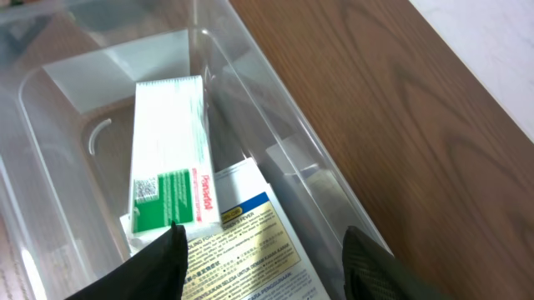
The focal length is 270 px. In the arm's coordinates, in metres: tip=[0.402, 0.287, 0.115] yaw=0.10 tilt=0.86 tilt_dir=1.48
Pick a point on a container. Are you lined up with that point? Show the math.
Container: at (123, 32)
Where the gripper would land, going straight down: (234, 256)
Offset right in the image ≈ -0.112 m
Offset up in the image ≈ 0.193 m
Image right, in the arm's axes = (cos(yaw), sin(yaw)) = (cos(0.10), sin(0.10)) = (0.995, 0.100)
Image up, in the arm's axes = (-sin(yaw), cos(yaw)) = (-0.100, 0.995)
Move = offset right * image right + offset up * image up = -0.112 * (0.995, 0.100) + 0.193 * (-0.100, 0.995) = (-0.131, 0.181) m
New position = tip + move = (0.402, 0.287) + (-0.131, 0.181) = (0.271, 0.468) m
Length of the move = sqrt((-0.131)^2 + 0.181^2) = 0.223 m
Lined up (within 0.02 m)? 0.223 >= 0.02, so no
